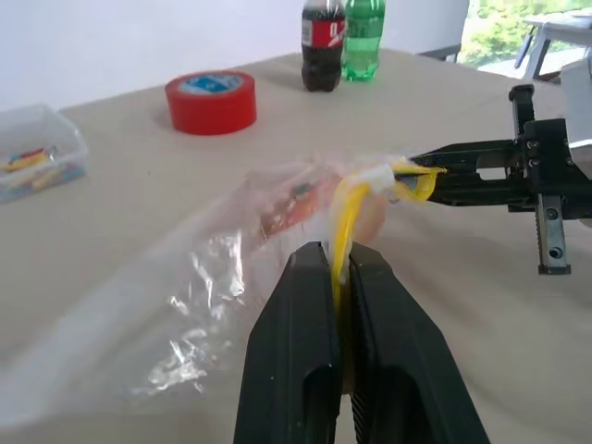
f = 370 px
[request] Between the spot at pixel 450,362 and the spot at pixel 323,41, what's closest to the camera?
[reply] the spot at pixel 450,362
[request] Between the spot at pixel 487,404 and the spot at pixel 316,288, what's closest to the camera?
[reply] the spot at pixel 316,288
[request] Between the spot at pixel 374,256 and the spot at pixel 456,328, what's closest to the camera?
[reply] the spot at pixel 374,256
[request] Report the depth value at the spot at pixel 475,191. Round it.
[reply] about 8 inches
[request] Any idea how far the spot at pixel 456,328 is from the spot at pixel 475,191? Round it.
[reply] about 3 inches
